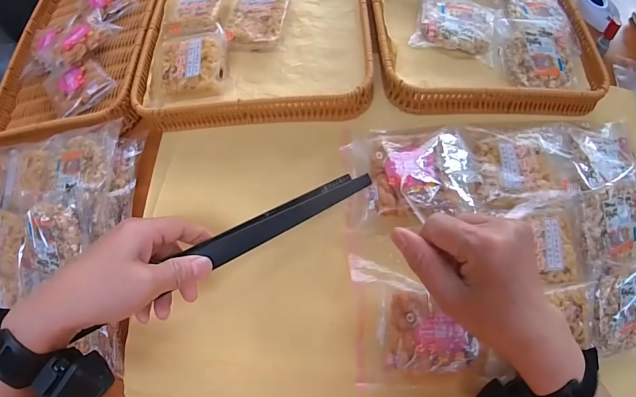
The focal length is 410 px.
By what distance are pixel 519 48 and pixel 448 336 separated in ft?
0.929

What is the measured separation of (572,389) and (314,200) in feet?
0.810

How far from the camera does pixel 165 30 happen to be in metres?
0.434

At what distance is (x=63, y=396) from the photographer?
211mm

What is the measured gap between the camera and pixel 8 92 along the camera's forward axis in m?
0.451

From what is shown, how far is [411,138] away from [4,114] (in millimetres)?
538

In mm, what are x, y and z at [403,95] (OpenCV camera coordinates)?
(80, -95, 367)

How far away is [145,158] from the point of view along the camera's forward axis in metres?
0.405

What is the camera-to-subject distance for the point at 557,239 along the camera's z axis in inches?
12.29

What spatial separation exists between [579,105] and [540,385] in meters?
0.281

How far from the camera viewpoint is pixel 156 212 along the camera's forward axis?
374mm

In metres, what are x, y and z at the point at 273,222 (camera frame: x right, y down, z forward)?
(-0.034, 0.018, 0.313)

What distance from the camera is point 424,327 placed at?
30.3 cm

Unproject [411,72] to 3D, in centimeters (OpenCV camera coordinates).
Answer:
(9.8, -12.9, 40.0)

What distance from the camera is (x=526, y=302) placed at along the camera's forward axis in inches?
9.09

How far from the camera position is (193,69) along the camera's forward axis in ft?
1.282
